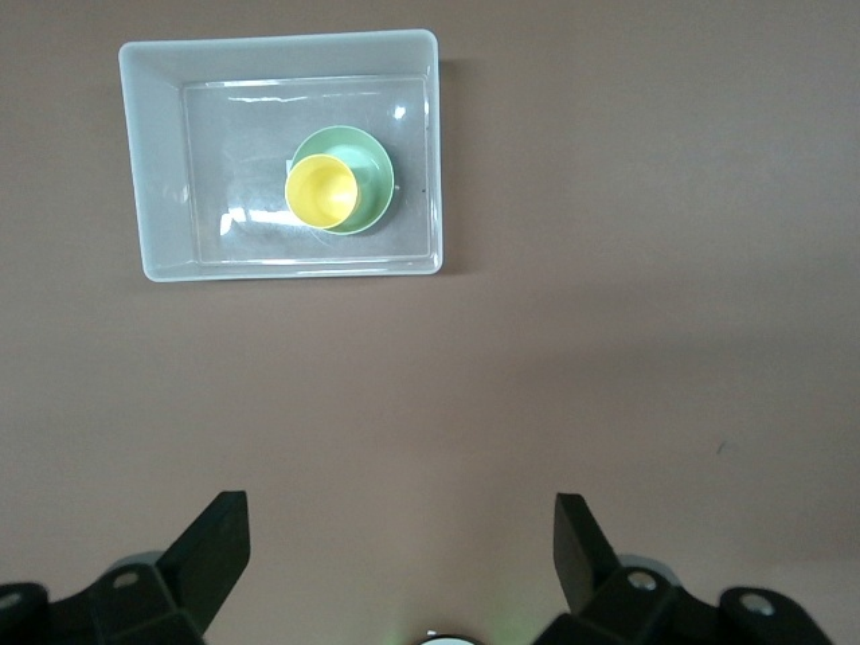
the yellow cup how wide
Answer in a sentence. Width-wise, the yellow cup comes in at 7.6 cm.
